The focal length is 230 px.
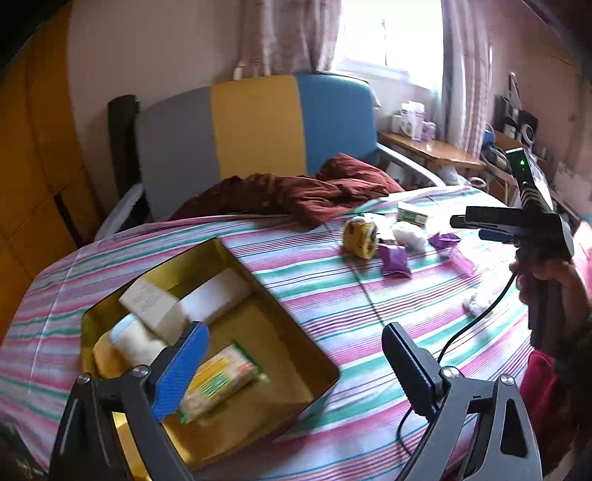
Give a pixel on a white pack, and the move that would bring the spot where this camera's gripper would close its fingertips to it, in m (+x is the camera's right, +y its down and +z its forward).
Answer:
(218, 292), offset (-0.104, 0.011, 0.169)

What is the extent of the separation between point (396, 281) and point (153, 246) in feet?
1.581

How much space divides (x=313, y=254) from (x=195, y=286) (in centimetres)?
20.0

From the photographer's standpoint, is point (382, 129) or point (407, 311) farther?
point (382, 129)

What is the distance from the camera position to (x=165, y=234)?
0.456 meters

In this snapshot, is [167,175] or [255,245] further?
[167,175]

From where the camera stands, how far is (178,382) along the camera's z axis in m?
0.077

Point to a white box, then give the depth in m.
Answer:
(148, 300), 0.252 m

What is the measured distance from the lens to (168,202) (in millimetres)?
893

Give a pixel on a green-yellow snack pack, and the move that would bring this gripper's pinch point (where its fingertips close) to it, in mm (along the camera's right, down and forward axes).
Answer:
[218,381], offset (-77, 90, 68)

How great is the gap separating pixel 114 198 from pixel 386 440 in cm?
159.8

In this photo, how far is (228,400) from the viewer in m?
0.208

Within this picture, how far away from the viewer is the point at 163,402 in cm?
6.2

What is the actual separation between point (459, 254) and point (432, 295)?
11.6 cm

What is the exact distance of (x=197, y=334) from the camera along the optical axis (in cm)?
10.2

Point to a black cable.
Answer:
[476,321]

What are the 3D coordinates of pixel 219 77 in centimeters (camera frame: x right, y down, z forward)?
(-38.0, -91.9, 82.9)

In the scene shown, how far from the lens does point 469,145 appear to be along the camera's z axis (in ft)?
3.671

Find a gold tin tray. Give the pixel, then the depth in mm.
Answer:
(283, 351), 254 mm

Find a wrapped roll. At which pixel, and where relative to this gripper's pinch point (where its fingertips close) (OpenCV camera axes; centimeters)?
(133, 340), offset (-18.8, 6.1, 7.5)

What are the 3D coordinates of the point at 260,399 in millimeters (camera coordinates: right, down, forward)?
(-37, 152, 211)

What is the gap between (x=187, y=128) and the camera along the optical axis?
763 millimetres
